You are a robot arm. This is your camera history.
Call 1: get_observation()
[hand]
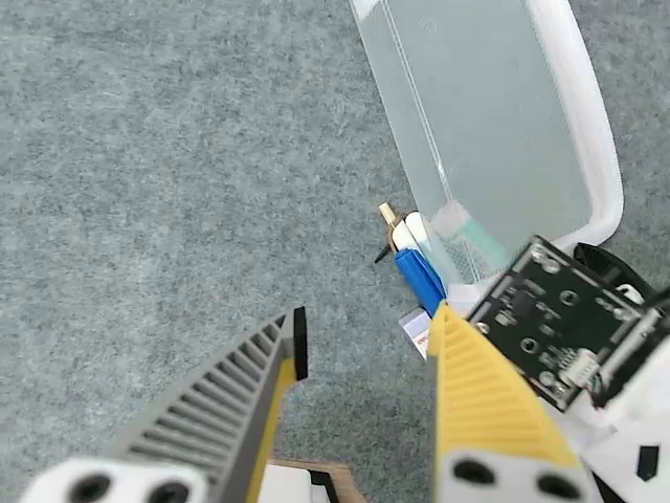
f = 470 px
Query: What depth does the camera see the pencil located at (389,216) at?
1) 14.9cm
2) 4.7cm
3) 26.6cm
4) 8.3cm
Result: 3
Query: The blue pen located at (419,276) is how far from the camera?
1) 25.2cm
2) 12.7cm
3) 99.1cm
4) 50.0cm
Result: 1
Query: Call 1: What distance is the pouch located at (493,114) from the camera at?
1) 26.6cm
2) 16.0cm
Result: 1
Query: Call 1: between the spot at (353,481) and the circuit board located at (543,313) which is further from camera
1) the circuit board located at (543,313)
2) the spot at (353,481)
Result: 2
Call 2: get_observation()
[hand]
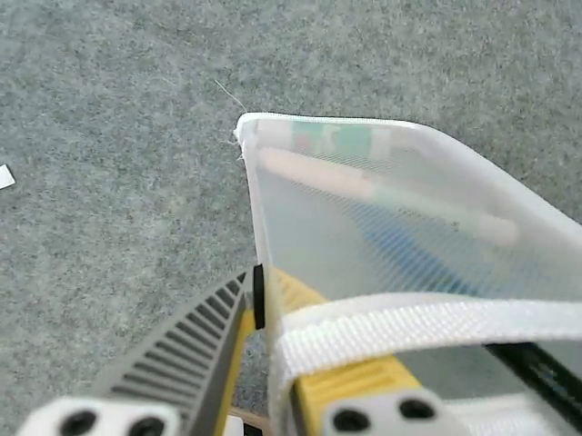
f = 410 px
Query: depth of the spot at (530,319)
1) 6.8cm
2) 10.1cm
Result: 2
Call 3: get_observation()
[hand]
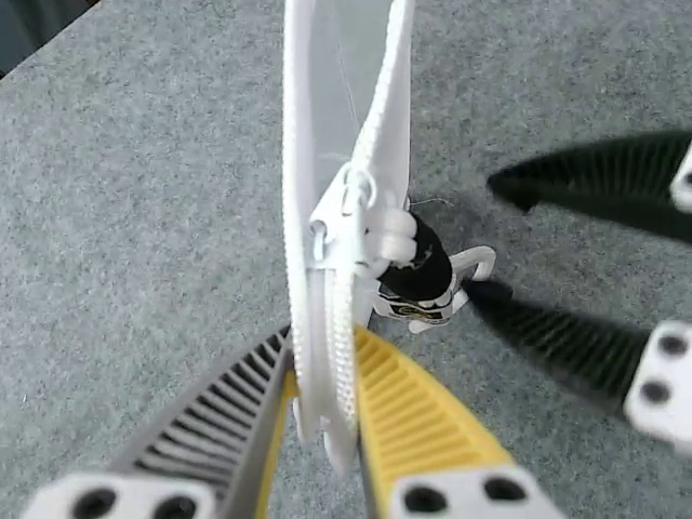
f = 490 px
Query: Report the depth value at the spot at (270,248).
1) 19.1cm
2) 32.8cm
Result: 2
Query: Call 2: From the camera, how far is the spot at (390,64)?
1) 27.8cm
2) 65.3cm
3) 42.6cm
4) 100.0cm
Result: 1
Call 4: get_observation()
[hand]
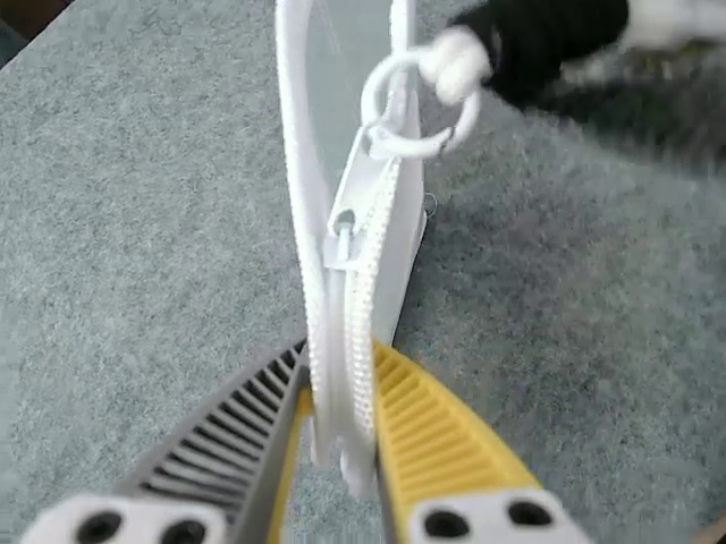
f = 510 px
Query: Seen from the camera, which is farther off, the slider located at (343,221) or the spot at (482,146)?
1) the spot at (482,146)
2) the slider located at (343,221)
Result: 1
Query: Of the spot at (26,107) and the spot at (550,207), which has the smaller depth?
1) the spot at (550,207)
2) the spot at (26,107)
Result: 1
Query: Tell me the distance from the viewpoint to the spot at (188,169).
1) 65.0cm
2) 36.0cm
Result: 2
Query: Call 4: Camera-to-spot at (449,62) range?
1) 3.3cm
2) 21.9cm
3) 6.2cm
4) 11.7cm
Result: 4
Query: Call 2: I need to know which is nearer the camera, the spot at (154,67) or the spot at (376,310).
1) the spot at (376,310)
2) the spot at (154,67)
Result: 1
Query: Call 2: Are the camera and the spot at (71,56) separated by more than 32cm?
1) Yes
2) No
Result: 2
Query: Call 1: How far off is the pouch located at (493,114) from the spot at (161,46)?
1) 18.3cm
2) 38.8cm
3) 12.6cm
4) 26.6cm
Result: 1
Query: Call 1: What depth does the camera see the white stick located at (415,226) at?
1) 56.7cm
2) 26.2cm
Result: 2
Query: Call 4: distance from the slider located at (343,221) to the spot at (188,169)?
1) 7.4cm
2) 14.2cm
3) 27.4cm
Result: 3
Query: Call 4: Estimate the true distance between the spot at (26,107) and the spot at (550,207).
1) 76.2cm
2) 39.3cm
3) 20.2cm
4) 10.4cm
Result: 2
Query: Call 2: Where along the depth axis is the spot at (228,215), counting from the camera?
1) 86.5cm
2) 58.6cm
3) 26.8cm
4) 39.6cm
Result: 3
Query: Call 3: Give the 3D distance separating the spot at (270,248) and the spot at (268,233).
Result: 1.1cm.
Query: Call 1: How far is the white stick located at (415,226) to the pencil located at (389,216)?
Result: 1.5cm.
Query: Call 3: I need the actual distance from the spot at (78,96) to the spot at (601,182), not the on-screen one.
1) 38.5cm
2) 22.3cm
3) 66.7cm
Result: 1
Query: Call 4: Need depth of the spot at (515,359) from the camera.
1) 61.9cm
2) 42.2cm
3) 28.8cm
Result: 3
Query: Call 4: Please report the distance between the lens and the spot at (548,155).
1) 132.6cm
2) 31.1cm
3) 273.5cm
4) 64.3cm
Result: 2
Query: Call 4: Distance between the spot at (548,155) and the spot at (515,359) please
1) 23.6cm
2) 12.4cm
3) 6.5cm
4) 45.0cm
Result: 2
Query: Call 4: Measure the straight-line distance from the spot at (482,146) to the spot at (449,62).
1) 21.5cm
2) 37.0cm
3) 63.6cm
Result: 1
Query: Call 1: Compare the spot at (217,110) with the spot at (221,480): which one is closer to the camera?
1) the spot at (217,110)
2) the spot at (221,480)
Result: 2
